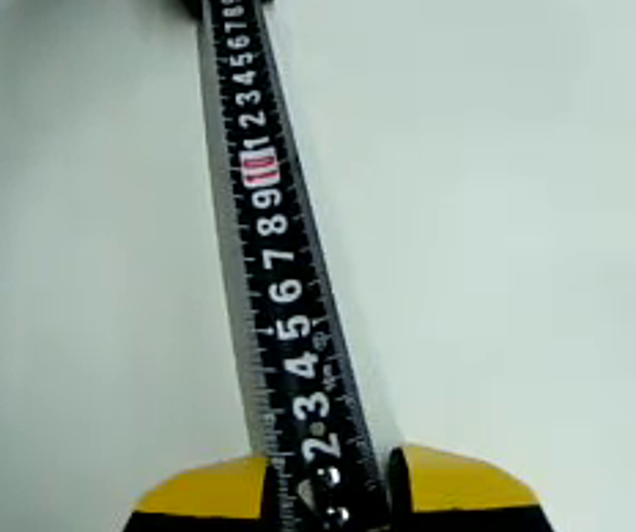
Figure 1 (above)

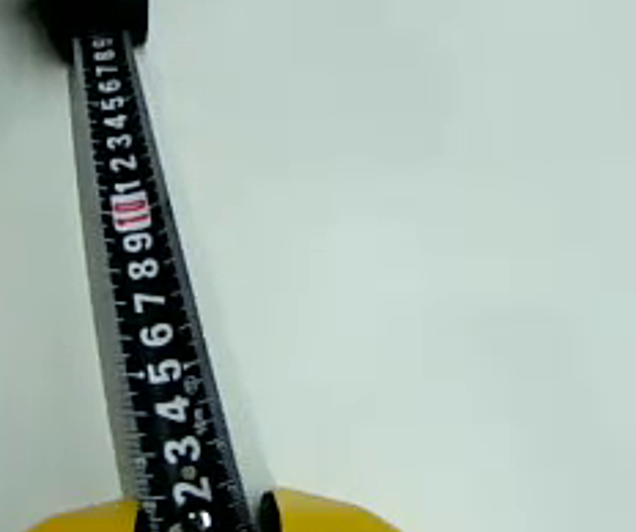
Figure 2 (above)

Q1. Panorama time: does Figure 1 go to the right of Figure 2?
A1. No

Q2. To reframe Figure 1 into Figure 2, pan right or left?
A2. Right

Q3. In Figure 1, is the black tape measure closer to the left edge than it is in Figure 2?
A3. No

